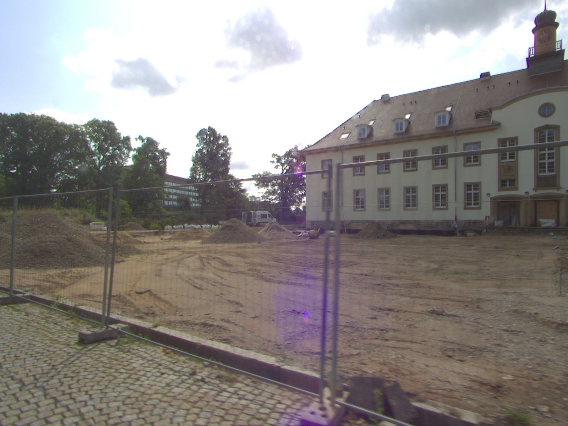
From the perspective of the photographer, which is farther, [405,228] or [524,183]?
[405,228]

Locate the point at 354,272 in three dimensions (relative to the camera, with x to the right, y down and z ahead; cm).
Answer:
(251, 205, 1233)

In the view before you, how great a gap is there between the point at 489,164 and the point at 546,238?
381 inches

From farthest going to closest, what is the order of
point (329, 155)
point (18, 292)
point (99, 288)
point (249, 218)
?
point (249, 218)
point (329, 155)
point (99, 288)
point (18, 292)

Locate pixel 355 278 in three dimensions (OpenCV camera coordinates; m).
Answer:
(2.27, 2.00, 10.89)

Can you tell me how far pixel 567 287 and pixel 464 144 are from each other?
28.1 meters

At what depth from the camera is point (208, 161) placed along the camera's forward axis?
7772 centimetres

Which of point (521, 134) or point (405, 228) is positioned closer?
point (521, 134)

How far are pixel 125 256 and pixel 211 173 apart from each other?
61.8 meters

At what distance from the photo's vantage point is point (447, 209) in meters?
34.2

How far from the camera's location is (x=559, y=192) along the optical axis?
28.8 m

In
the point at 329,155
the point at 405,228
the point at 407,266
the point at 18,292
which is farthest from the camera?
the point at 329,155

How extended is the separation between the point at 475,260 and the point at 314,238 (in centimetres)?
1695

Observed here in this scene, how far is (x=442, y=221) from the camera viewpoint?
113 ft

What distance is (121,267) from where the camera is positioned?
13.6 m

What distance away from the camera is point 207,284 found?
10117 mm

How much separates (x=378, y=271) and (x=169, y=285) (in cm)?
706

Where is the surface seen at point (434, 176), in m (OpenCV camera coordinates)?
(15.35, -3.52, 34.96)

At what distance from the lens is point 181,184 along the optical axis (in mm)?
4073

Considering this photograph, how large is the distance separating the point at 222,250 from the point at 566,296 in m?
17.7

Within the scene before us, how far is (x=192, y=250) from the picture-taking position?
70.2ft

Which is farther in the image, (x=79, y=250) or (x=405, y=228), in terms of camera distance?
(x=405, y=228)

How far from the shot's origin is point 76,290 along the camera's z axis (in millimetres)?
9598
